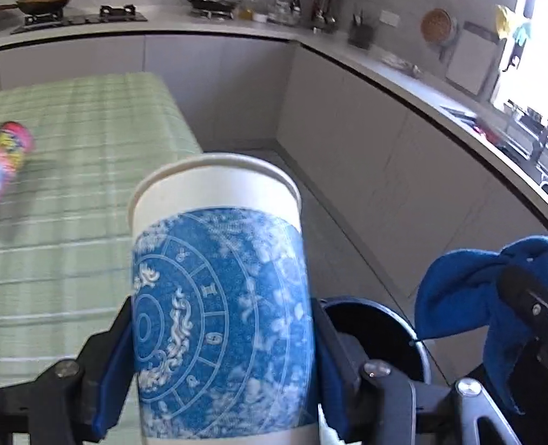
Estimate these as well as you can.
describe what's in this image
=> A gripper holds a white cylindrical container with a blue floral and zodiac-style pattern in a kitchen, with a green checked tablecloth on the left, a dark round bin below, a blue cloth held by another gripper on the right, and grey cabinets with a counter behind.
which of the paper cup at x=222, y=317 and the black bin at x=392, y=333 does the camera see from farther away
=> black bin
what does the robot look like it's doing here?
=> probably throwing the container in the bin
